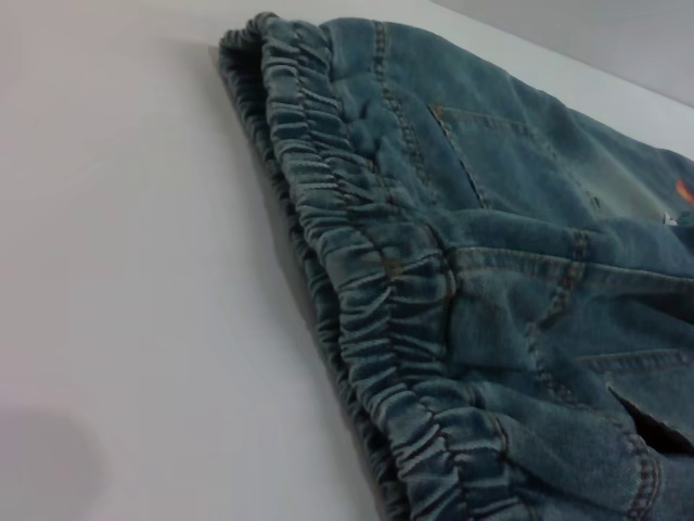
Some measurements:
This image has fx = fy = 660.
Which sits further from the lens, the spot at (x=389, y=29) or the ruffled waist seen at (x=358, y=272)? The spot at (x=389, y=29) is the farther one.
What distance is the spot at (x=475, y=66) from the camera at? 0.482 m or so.
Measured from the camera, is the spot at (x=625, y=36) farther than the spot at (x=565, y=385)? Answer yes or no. Yes
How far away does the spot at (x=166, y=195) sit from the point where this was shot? It's roughly 0.294 m from the lens.
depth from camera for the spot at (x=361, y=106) 0.387 m from the camera.
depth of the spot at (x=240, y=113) The camera is 0.353 m from the spot at (x=240, y=113).
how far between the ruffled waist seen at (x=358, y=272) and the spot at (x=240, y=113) 0.124 m
